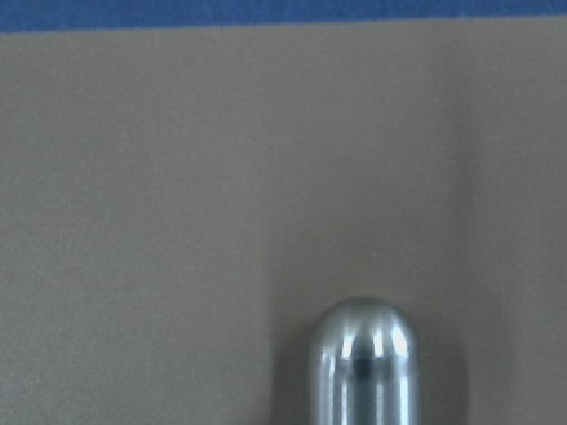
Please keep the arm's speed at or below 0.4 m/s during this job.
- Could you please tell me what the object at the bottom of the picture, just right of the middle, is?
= A shiny, round-tipped metal rod
- Please verify whether the lens is less than 11cm from pixel (x=310, y=311). Yes or no?
= no
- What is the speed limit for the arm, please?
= 0.4 m/s
- For this image, determine the depth of the steel rod located at (x=363, y=395). Use centimetres. Round it. Leave out the unit.
= 13
- I'm checking: pixel (x=113, y=172) further than 7cm from the camera? Yes or no?
= yes
- Are the camera and pixel (x=379, y=29) less than 20cm apart? Yes or no?
= yes
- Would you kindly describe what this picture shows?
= A shiny, round-tipped metal rod appears in front of a plain grey-brown surface, with a strip of blue along the top edge.
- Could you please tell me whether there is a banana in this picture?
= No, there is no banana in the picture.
